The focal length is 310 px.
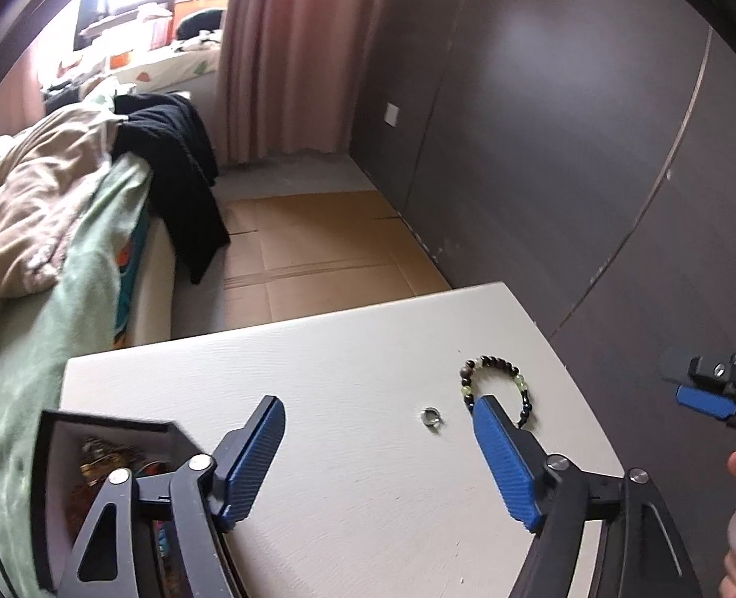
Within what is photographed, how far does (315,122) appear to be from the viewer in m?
1.321

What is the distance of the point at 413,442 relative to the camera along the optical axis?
18.8 centimetres

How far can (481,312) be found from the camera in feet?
0.907

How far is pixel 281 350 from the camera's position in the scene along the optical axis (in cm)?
22.1

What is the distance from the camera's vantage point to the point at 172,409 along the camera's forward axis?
0.563 feet

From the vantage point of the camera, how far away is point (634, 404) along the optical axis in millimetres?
407

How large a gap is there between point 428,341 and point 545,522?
7.90 inches

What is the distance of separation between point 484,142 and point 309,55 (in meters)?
0.953

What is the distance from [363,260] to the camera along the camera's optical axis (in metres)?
0.992

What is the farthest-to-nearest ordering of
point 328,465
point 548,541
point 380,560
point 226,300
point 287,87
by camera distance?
point 287,87 > point 226,300 > point 328,465 > point 380,560 > point 548,541

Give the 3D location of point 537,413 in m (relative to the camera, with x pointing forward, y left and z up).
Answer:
(0.210, -0.137, -0.091)

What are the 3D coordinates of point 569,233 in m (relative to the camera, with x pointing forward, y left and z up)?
(0.534, -0.415, 0.142)

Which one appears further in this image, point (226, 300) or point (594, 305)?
point (226, 300)

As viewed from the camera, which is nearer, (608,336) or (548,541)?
(548,541)

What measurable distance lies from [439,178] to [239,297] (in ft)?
2.324

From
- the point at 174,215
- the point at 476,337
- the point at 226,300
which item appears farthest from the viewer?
the point at 226,300

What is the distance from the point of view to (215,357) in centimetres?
20.7

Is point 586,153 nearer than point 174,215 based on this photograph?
Yes

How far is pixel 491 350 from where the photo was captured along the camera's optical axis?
0.814 ft

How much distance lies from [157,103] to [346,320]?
3.347 ft

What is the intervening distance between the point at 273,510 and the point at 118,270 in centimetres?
43.9

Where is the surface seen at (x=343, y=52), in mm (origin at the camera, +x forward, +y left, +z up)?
(1066, 119, 1119)

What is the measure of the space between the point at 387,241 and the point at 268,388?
3.055ft
